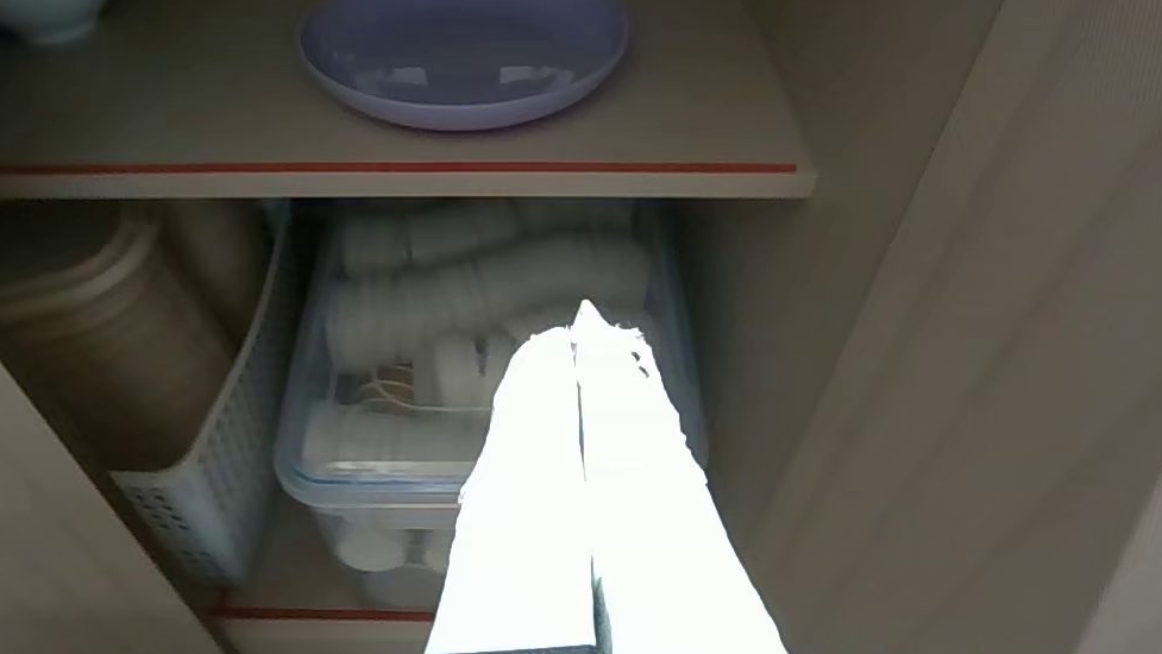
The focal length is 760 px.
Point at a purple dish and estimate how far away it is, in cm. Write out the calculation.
Position in the image: (458, 43)
Endpoints: (299, 44), (626, 44)
Span in the image = 626 - 299 = 327 px
Actual span ≈ 19.9 cm
Distance = focal length × actual span / span in the image = 760 × 19.9 / 327 = 46.3 cm
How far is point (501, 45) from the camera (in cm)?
49.7
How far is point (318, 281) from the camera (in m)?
0.650
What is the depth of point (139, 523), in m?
0.486
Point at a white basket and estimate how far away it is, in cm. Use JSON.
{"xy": [200, 501], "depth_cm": 58.6}
